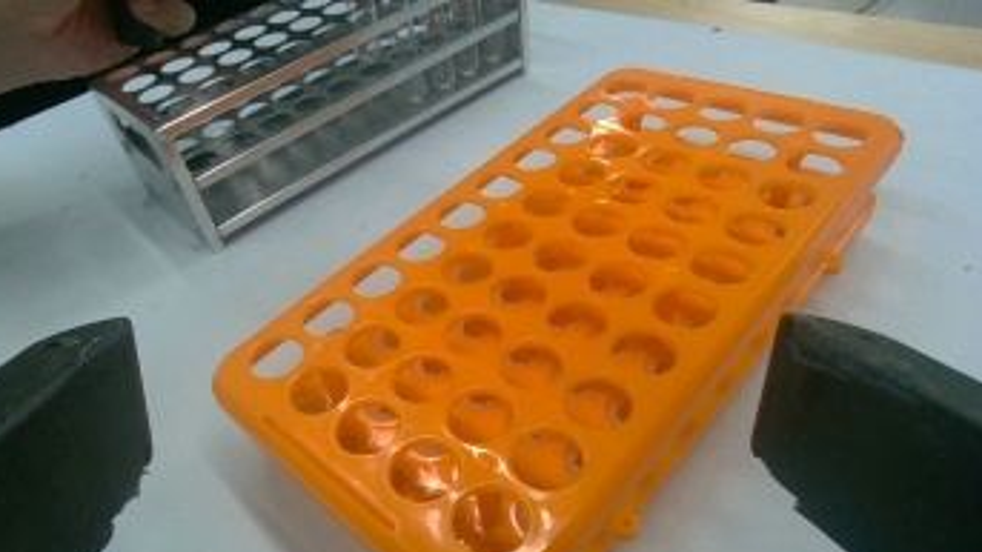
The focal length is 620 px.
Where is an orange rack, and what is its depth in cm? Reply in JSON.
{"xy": [485, 387], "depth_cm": 17.8}
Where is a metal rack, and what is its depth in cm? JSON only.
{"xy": [279, 92], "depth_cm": 33.3}
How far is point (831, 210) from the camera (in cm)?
20.5
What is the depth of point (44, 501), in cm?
6.8
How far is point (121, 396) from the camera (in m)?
0.08
